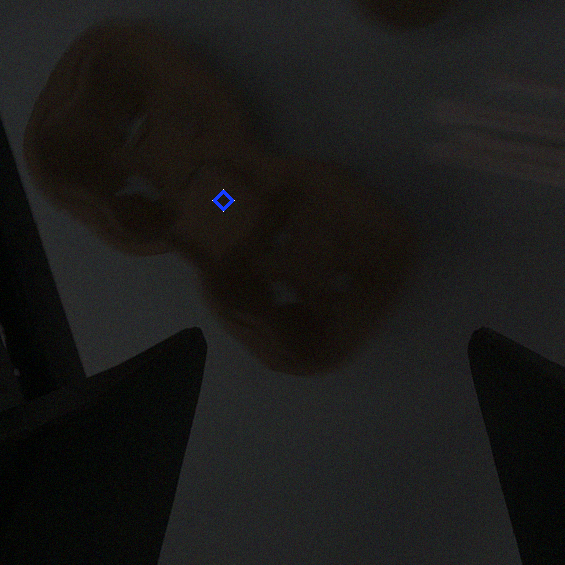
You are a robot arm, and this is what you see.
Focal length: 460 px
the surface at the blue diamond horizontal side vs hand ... left
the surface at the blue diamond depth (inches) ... 10
